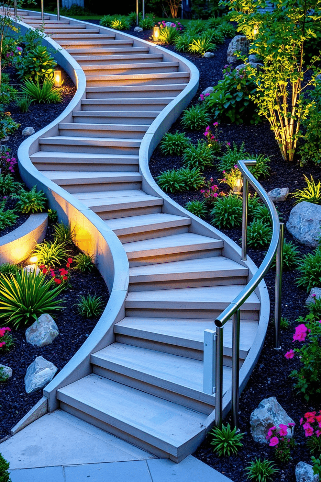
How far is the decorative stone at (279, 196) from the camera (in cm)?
661.3
